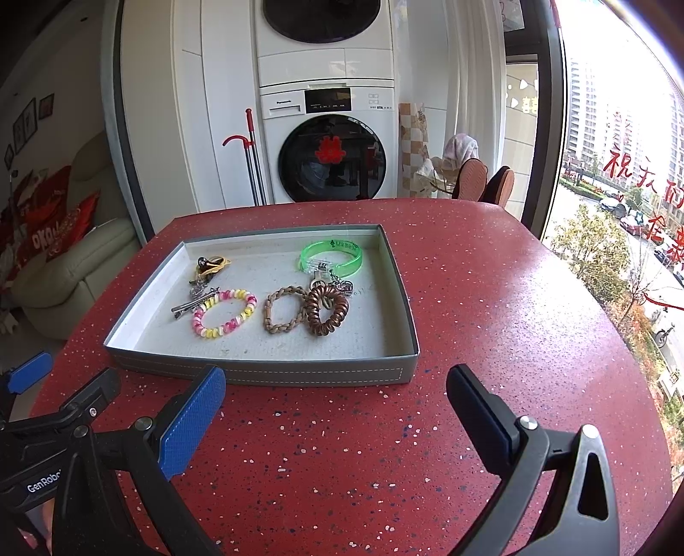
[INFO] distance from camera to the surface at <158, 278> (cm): 29
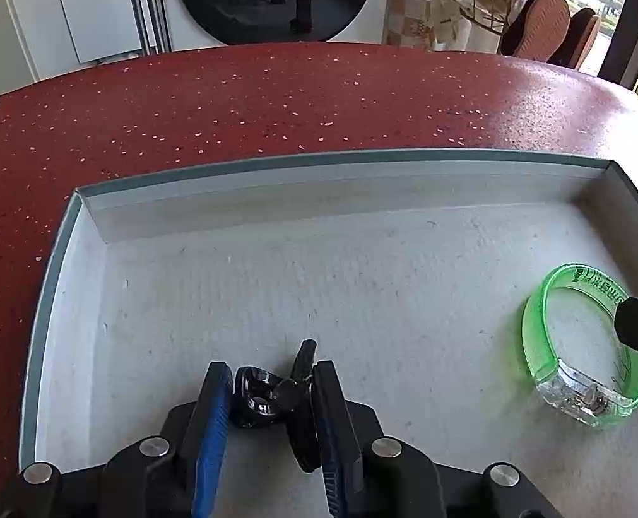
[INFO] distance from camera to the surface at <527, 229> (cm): 18
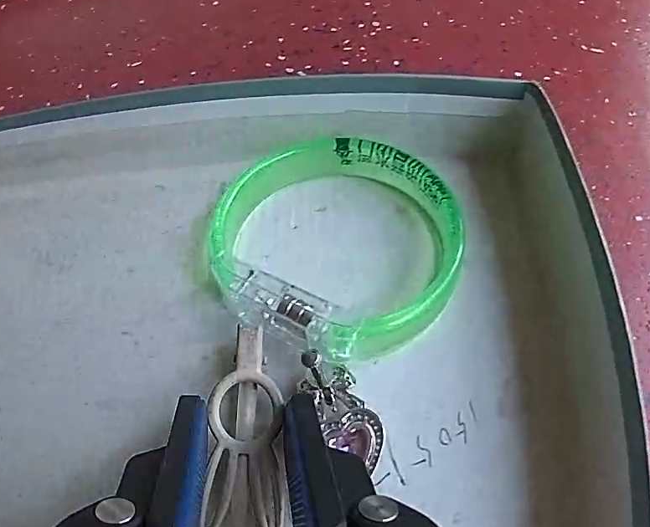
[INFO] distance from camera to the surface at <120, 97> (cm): 16
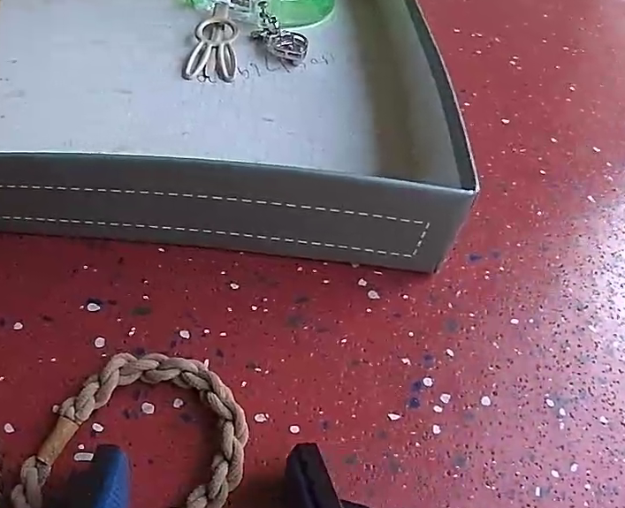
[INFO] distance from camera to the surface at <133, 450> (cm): 12
